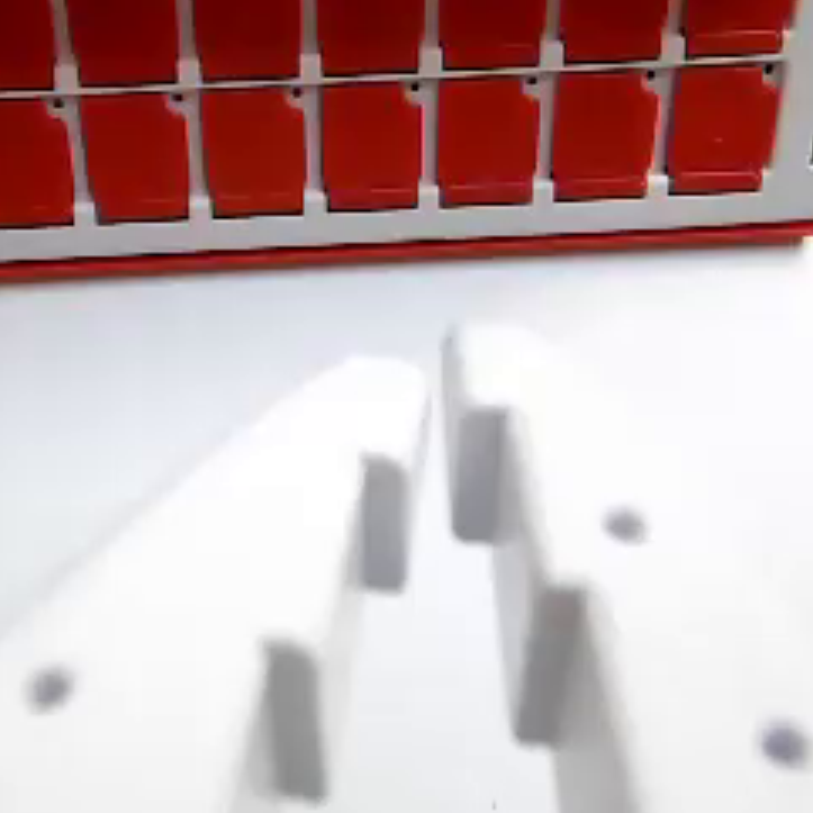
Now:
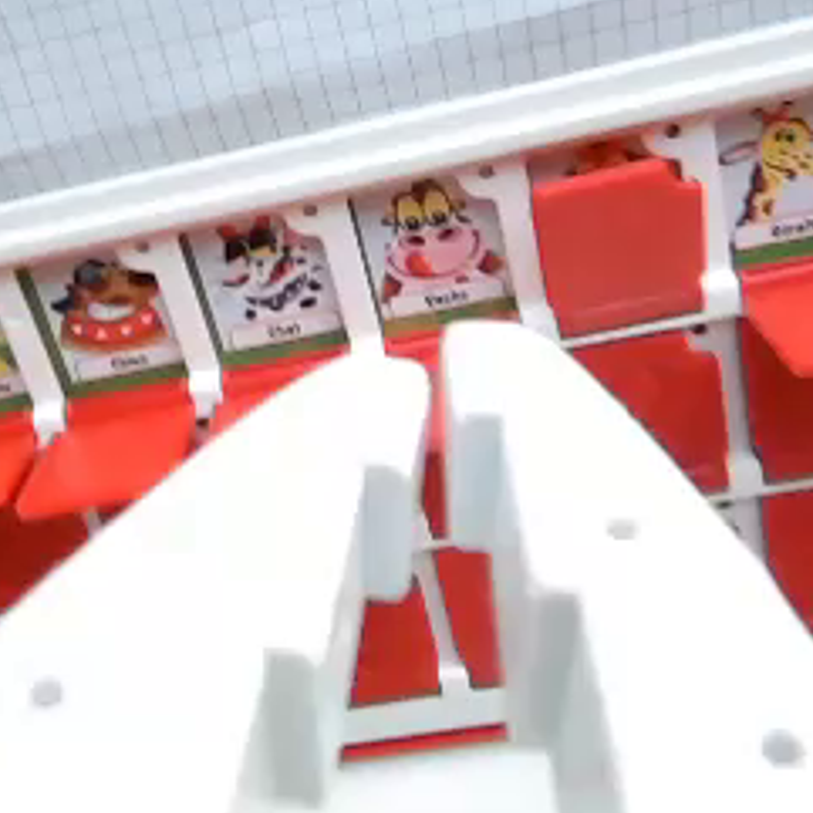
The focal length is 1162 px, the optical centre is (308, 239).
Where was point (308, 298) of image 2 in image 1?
out of view
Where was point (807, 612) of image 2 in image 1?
[457, 179]
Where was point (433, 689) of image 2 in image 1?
[180, 215]
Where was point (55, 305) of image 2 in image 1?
out of view
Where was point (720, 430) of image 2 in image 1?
[419, 22]
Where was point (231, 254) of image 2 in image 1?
out of view
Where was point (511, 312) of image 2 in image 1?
out of view
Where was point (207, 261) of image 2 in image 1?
out of view
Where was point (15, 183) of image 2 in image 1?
out of view
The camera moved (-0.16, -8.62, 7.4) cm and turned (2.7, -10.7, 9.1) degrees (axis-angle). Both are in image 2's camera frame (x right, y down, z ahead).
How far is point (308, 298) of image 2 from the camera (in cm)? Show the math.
Match in image 1: out of view, so can't triangulate
Depth: about 21.8 cm
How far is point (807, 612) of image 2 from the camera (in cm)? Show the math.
Match in image 1: (457, 179)
Lens distortion: small
Corrected for the turn = (457, 179) rotated by (-2.7, 10.7, -9.1) degrees = (677, 191)
Parallax in y = 191 - 612 = -421 px
Pixels from centre = 191 - 239 = -48 px
Depth = (focal length * move down - pixels from centre * move ahead) / parallax = (1162 * (-8.62) - (-48) * 7.4) / (-421) = (-10016.44 - (-355.2)) / (-421) = -9661.24 / (-421) = 22.9 cm
